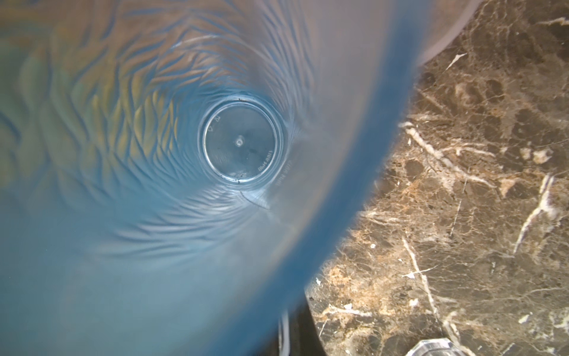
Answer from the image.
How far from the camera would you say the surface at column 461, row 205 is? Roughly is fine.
17cm
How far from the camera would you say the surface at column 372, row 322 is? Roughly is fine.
19cm
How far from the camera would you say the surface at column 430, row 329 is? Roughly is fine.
19cm
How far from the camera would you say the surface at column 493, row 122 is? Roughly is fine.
16cm
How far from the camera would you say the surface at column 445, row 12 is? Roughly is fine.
15cm
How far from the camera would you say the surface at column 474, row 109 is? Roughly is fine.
16cm
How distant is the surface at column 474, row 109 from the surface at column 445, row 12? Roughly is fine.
7cm
